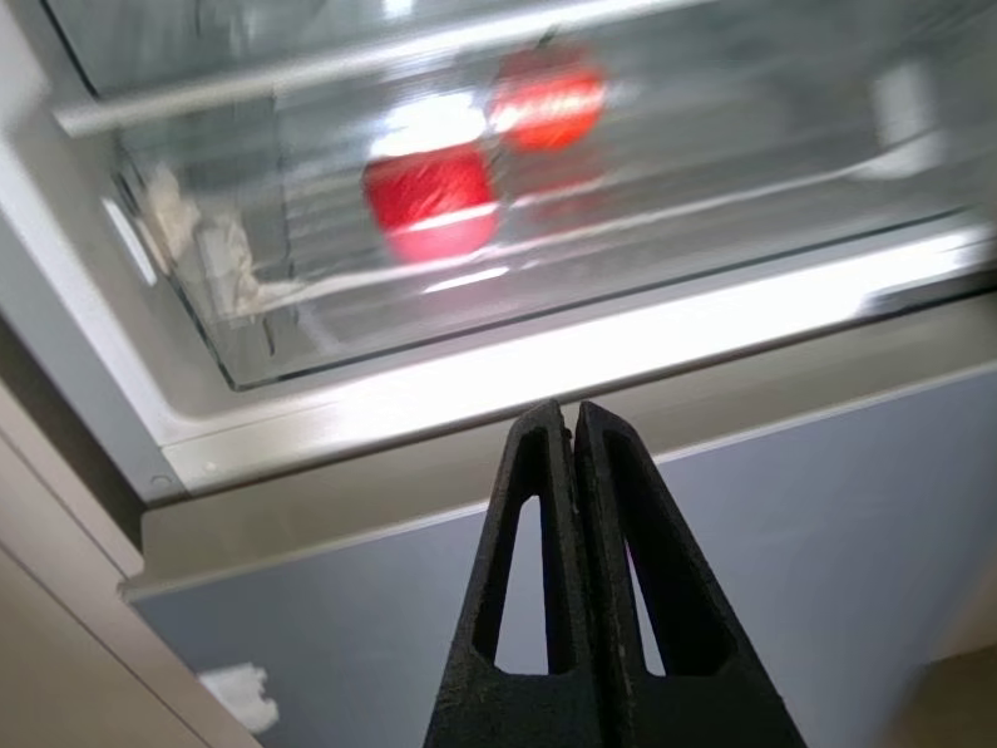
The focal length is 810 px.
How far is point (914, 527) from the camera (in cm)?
63.3
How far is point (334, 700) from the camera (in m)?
0.610
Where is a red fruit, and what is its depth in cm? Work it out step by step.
Pixel: (440, 183)
Endpoints: (422, 152), (440, 258)
Apparent span = sqrt((440 - 422)^2 + (258 - 152)^2) = 108 px
True span ≈ 6.4 cm
Depth = focal length * true span / apparent span = 810 * 6.4 / 108 = 48.0 cm
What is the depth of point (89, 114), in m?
0.352
